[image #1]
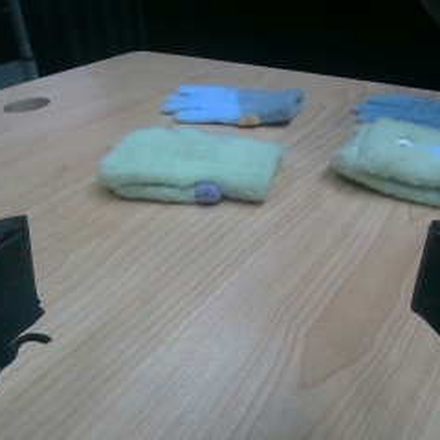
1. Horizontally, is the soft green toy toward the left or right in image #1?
Right.
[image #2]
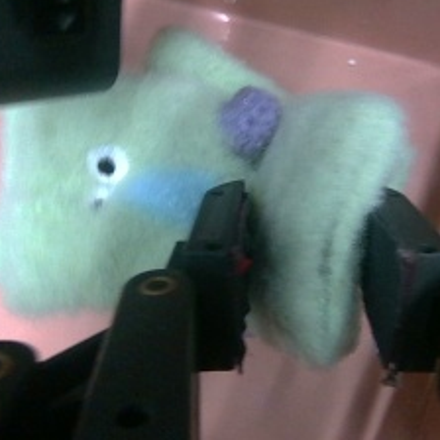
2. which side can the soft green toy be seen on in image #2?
Left.
